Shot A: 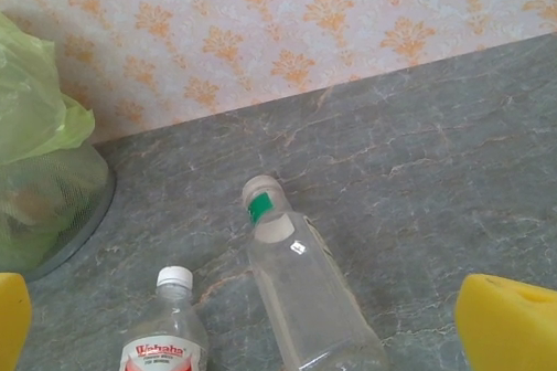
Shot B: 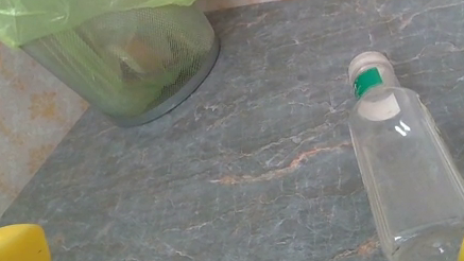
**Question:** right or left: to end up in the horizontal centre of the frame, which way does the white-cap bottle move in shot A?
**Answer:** right

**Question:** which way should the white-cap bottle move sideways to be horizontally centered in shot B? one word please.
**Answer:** left

